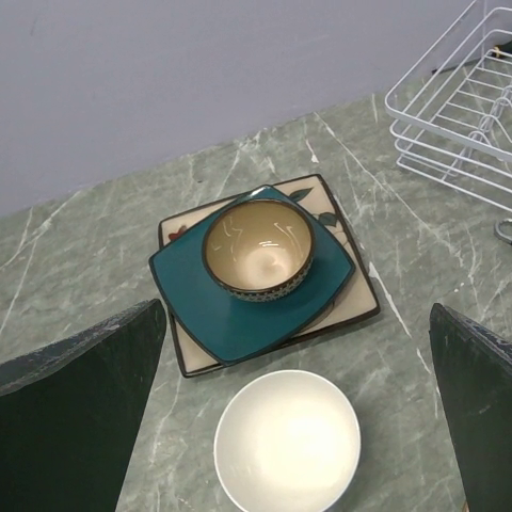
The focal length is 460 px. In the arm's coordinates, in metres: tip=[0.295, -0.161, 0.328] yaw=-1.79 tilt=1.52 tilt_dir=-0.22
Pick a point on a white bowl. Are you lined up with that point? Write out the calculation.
White bowl: at (287, 440)
Spot straight below the gripper: (335, 480)
Gap right in the image ≈ -0.043 m
Gap up in the image ≈ 0.036 m
Image right, in the arm's axes = (cos(yaw), sin(yaw)) = (cos(-1.79), sin(-1.79)) = (-0.217, -0.976)
Image up, in the arm's axes = (-sin(yaw), cos(yaw)) = (0.976, -0.217)
Move = gap right × image right + gap up × image up = -0.043 × (-0.217, -0.976) + 0.036 × (0.976, -0.217) = (0.044, 0.034) m
New position = tip + move = (0.295, -0.161) + (0.044, 0.034) = (0.339, -0.127) m
Distance to move = √(0.044² + 0.034²) = 0.056 m
Lined up (within 0.02 m)? 0.056 ≥ 0.02, so no
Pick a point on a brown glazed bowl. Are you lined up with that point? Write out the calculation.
Brown glazed bowl: at (258, 248)
Spot straight below the gripper: (335, 480)
Gap right in the image ≈ -0.078 m
Gap up in the image ≈ 0.225 m
Image right, in the arm's axes = (cos(yaw), sin(yaw)) = (cos(-1.79), sin(-1.79)) = (-0.217, -0.976)
Image up, in the arm's axes = (-sin(yaw), cos(yaw)) = (0.976, -0.217)
Move = gap right × image right + gap up × image up = -0.078 × (-0.217, -0.976) + 0.225 × (0.976, -0.217) = (0.237, 0.027) m
New position = tip + move = (0.295, -0.161) + (0.237, 0.027) = (0.532, -0.134) m
Distance to move = √(0.237² + 0.027²) = 0.239 m
Lined up (within 0.02 m)? 0.239 ≥ 0.02, so no
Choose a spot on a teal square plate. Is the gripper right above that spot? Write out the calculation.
Teal square plate: at (194, 288)
Spot straight below the gripper: (335, 480)
Gap right in the image ≈ -0.146 m
Gap up in the image ≈ 0.187 m
Image right, in the arm's axes = (cos(yaw), sin(yaw)) = (cos(-1.79), sin(-1.79)) = (-0.217, -0.976)
Image up, in the arm's axes = (-sin(yaw), cos(yaw)) = (0.976, -0.217)
Move = gap right × image right + gap up × image up = -0.146 × (-0.217, -0.976) + 0.187 × (0.976, -0.217) = (0.214, 0.102) m
New position = tip + move = (0.295, -0.161) + (0.214, 0.102) = (0.509, -0.059) m
Distance to move = √(0.214² + 0.102²) = 0.237 m
Lined up (within 0.02 m)? 0.237 ≥ 0.02, so no
